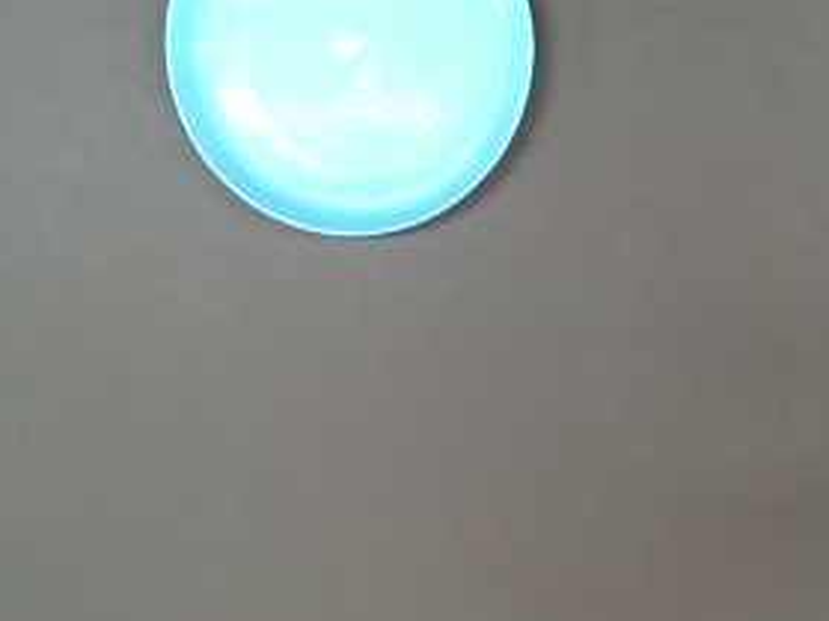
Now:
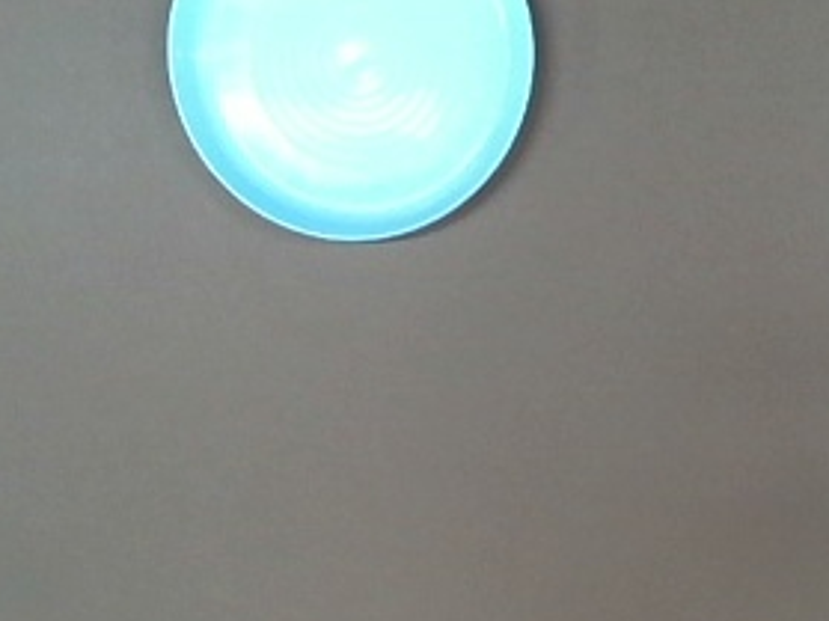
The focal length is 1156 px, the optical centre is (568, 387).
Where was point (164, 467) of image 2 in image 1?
[163, 464]
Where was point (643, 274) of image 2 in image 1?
[643, 270]
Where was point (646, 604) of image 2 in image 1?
[646, 601]
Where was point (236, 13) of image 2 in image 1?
[234, 7]
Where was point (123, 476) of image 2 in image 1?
[121, 473]
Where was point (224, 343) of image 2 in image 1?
[222, 339]
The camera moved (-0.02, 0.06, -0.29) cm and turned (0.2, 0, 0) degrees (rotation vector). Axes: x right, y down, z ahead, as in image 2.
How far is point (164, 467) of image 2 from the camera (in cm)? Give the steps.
Match in image 1: (163, 464)
Lens distortion: small
Corrected for the turn = (163, 464) rotated by (-0.2, 0, 0) degrees = (163, 468)
Disparity in x = 163 − 164 = -1 px, too small to triangulate
Depth ≈ 63.0 cm
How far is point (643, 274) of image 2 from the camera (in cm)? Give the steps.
Match in image 1: (643, 270)
Lens distortion: small
Corrected for the turn = (643, 270) rotated by (-0.2, 0, 0) degrees = (643, 274)
Disparity in x = 643 − 643 = 0 px, too small to triangulate
Depth ≈ 60.7 cm
